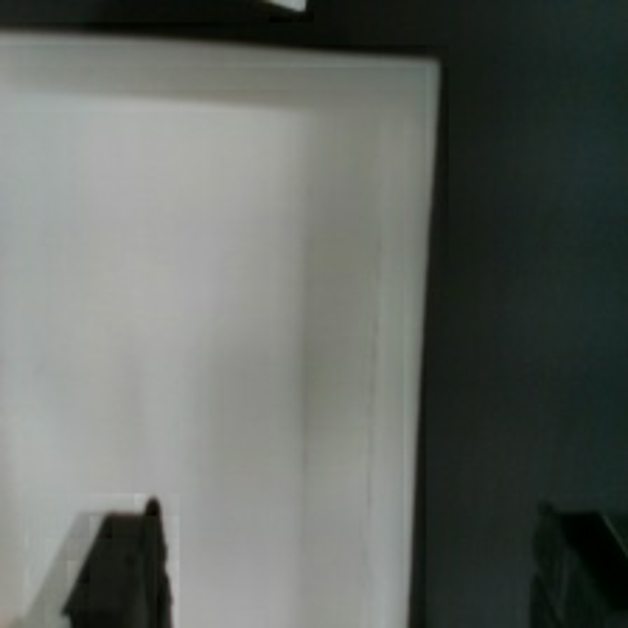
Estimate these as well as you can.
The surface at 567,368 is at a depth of 19.6 cm.
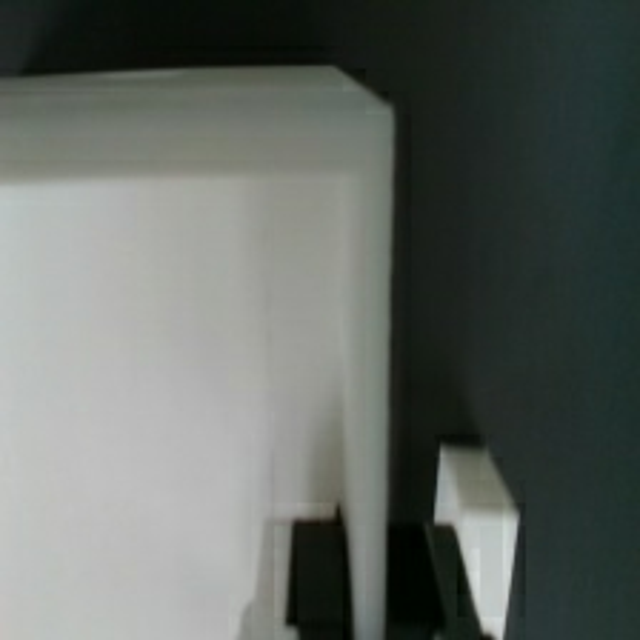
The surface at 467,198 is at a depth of 17.7 cm.
